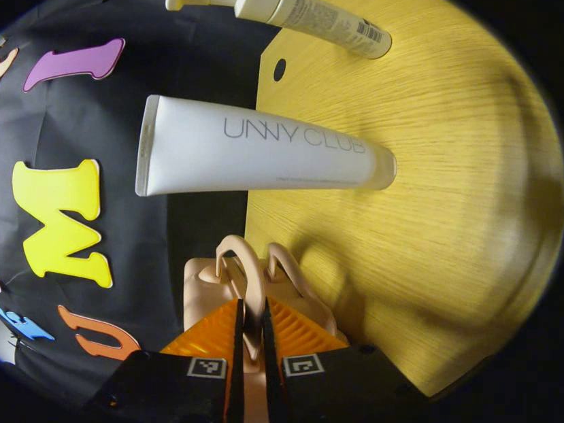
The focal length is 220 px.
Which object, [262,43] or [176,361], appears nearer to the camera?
[176,361]

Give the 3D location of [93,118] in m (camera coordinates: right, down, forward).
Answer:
(-0.412, -0.237, 0.297)

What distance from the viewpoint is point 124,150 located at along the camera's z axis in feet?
1.13

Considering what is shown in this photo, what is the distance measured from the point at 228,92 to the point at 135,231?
1.354 feet

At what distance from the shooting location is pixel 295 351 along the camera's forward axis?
0.07 meters

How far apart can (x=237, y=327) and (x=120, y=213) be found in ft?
1.41

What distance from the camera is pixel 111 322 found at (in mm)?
397

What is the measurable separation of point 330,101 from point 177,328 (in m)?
0.67

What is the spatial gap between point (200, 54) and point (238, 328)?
0.57 metres

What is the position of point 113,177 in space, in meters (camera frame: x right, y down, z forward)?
(-0.350, -0.079, 0.347)

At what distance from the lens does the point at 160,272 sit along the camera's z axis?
428 mm

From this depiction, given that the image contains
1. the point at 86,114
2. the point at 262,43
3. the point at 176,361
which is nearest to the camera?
the point at 176,361

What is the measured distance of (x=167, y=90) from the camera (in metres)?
0.35

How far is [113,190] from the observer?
1.156 ft

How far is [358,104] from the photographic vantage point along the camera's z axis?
0.617ft

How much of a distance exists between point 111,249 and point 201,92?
0.46m

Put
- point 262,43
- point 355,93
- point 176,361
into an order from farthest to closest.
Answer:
point 262,43 > point 355,93 > point 176,361

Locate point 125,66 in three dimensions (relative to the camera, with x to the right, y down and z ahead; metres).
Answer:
(-0.348, -0.386, 0.287)

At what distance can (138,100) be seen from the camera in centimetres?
32.8

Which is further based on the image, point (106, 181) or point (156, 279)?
point (156, 279)

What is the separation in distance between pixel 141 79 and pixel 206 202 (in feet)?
1.21

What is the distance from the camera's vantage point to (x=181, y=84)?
0.36 m

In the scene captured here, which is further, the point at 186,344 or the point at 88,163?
the point at 88,163
